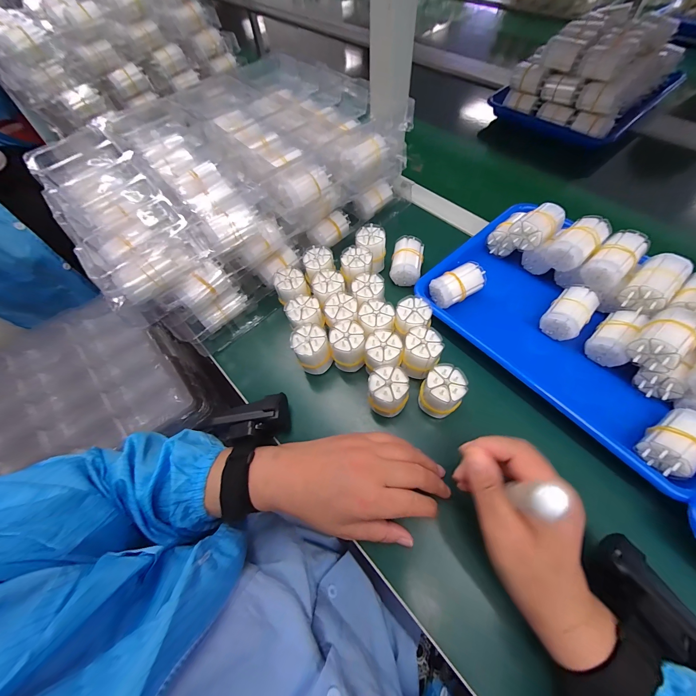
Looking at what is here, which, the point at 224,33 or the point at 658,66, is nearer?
the point at 658,66

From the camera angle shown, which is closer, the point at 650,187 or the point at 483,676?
the point at 483,676

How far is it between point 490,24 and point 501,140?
792mm

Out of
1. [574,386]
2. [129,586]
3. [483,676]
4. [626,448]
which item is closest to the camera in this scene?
[129,586]

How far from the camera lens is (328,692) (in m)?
0.19

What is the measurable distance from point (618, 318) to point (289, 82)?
1.823 feet

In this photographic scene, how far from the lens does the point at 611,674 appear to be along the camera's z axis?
0.591ft

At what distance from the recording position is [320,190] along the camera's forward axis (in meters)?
0.36

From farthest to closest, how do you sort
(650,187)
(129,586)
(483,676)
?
(650,187)
(483,676)
(129,586)

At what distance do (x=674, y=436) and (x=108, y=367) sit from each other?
749 millimetres

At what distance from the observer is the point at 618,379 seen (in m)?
0.32

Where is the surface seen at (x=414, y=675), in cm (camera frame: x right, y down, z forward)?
(7.5, 37.2, 33.3)

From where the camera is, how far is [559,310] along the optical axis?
1.091 ft

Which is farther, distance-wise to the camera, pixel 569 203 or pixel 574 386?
pixel 569 203

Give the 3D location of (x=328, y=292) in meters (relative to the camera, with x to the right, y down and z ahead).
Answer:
(-0.023, -0.065, 0.343)

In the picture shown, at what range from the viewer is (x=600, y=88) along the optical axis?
49.0cm

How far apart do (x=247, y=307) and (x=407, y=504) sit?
30.6 centimetres

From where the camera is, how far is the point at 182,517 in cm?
26.5

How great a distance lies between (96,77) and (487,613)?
0.97m

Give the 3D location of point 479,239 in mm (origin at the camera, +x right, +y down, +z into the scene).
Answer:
(184, -152, 410)

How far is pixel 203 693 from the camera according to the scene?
0.16 metres

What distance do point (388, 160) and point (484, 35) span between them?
111.0 cm

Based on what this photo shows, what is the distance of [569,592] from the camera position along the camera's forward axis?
18.9cm
